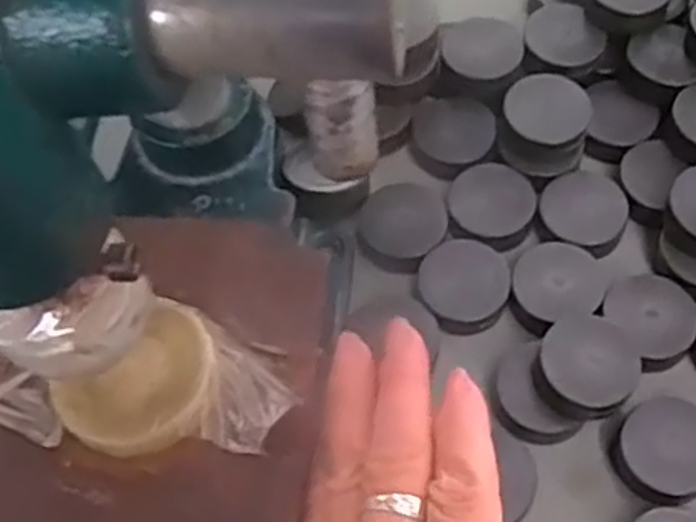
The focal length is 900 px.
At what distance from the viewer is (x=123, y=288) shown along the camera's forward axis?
0.231 m

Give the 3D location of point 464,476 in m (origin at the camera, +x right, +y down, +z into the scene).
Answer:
(0.031, 0.058, 0.238)

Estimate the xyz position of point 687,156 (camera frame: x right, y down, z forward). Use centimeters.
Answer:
(12.8, -3.9, 33.2)

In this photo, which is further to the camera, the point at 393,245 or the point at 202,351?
the point at 393,245

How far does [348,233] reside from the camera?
0.340m

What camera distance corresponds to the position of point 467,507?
0.232m

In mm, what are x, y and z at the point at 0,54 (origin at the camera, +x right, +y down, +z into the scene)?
(-59, -35, 159)

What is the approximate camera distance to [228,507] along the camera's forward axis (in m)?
0.266

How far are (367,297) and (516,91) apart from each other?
0.099 m

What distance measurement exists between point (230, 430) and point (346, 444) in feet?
0.125

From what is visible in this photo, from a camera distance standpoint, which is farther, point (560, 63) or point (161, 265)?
point (560, 63)

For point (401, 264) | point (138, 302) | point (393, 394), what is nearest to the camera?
point (138, 302)

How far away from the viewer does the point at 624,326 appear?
0.989 feet

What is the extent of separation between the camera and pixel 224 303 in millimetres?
304

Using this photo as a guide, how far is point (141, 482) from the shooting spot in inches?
10.74

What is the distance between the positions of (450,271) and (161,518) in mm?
130

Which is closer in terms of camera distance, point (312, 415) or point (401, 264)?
point (312, 415)

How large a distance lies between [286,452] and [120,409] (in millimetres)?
51

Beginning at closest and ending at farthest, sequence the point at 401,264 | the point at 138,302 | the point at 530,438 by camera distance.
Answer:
the point at 138,302 < the point at 530,438 < the point at 401,264

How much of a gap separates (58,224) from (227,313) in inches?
4.60

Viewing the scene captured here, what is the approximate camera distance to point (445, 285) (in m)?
0.320

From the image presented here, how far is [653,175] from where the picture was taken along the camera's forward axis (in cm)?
33.4

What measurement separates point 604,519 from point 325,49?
7.46 inches
